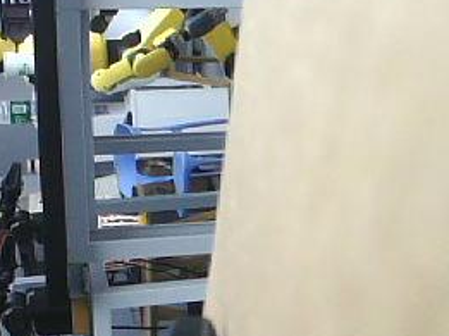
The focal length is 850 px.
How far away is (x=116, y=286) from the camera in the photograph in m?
2.180

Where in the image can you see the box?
(403, 128)

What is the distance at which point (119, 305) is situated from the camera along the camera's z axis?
2167mm

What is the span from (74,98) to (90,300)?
52.3cm

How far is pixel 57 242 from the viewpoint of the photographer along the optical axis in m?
2.037

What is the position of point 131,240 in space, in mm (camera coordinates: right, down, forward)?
(-233, 182, 2136)

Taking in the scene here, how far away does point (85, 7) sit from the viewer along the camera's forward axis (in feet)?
6.333

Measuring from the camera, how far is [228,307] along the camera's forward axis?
11.6cm

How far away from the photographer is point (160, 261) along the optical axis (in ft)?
7.693

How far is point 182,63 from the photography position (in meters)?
3.573

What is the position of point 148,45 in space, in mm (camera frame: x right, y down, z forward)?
(-311, -503, 3481)

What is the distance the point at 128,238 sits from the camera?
2.137 meters
